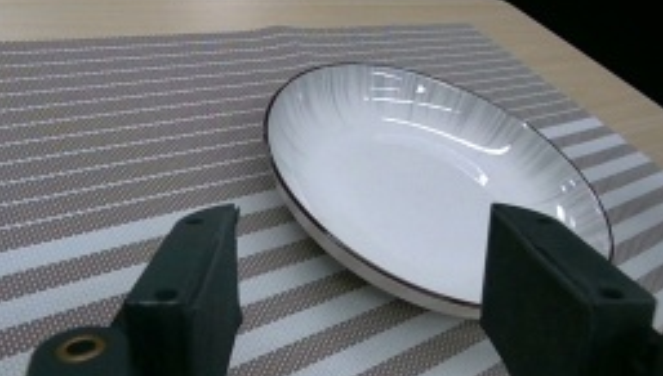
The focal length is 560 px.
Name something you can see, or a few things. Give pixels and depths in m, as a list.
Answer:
- small plate (424,184): 0.323 m
- mat (94,148): 0.269 m

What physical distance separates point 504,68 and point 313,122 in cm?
24.9

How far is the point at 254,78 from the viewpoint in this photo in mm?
358

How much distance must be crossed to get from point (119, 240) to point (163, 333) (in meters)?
0.18

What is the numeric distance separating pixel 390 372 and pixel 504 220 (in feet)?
0.48

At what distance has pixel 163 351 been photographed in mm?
70

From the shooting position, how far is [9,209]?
0.23 m

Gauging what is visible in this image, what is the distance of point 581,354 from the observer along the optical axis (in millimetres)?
72

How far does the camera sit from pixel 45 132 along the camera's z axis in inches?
10.50

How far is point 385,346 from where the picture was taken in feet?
0.76

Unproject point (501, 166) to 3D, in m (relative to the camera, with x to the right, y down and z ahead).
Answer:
(0.103, -0.013, 0.343)

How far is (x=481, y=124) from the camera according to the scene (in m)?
0.35

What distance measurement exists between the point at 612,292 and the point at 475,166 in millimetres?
281

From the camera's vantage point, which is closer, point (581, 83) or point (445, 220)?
point (445, 220)

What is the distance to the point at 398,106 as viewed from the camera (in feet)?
1.15

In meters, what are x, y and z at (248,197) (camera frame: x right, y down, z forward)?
(-0.041, 0.005, 0.275)

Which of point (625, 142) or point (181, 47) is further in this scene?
point (625, 142)

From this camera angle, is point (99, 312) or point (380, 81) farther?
point (380, 81)
